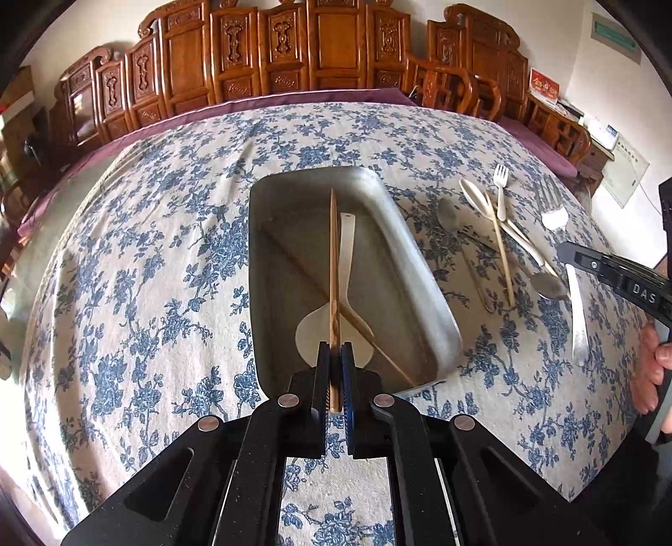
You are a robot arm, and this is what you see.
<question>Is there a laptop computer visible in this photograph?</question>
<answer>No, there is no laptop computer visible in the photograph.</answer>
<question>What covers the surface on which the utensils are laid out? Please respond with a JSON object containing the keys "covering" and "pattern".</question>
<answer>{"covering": "cloth", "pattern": "blue flowers on a pale background"}</answer>
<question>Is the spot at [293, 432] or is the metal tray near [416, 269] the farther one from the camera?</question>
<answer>metal tray near [416, 269]</answer>
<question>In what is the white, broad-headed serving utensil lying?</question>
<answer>The white serving utensil is lying in the grey metal tray.</answer>
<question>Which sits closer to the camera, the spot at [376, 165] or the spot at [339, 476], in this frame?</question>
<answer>spot at [339, 476]</answer>
